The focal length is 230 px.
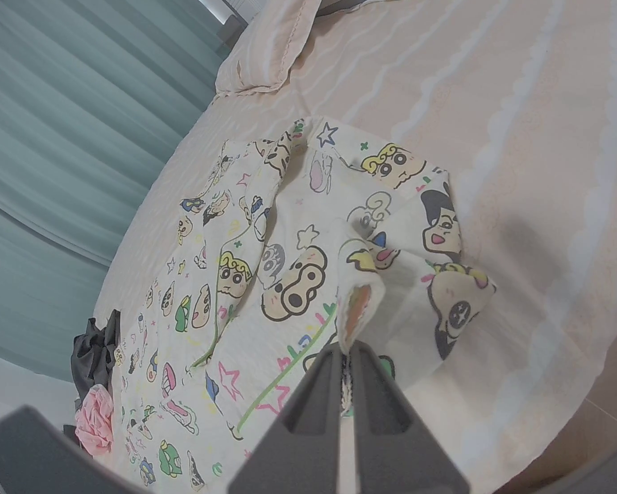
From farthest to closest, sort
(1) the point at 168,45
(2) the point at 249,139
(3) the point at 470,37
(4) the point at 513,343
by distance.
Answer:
(1) the point at 168,45 → (2) the point at 249,139 → (3) the point at 470,37 → (4) the point at 513,343

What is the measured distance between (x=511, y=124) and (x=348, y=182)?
0.131 m

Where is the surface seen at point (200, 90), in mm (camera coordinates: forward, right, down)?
(1247, -730, -986)

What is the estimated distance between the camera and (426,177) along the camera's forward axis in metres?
0.134

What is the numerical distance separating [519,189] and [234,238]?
248 millimetres

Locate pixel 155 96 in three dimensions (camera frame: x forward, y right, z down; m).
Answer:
(1.113, -0.964, -0.877)

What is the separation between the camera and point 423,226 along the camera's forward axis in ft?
0.378

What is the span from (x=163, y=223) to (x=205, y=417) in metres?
0.507

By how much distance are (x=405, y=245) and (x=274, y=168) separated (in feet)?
0.502

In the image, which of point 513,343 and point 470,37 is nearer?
point 513,343

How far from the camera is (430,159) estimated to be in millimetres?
146

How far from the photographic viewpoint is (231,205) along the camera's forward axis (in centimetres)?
29.4

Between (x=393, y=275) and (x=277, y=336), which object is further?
(x=277, y=336)

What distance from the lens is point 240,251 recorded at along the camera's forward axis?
231 mm

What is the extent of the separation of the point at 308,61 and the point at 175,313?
19.79 inches

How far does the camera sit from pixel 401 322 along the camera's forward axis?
0.272 feet

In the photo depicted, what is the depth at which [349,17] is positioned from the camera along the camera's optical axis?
39.0 centimetres

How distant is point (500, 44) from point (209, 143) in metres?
0.624

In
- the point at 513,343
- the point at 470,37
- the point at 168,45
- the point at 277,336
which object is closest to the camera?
the point at 513,343

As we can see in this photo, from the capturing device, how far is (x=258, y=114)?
1.309 ft

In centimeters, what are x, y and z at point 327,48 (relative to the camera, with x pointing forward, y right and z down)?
(36.6, 2.6, -39.5)

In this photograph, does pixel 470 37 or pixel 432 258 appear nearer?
pixel 432 258

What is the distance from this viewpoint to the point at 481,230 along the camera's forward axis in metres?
0.109
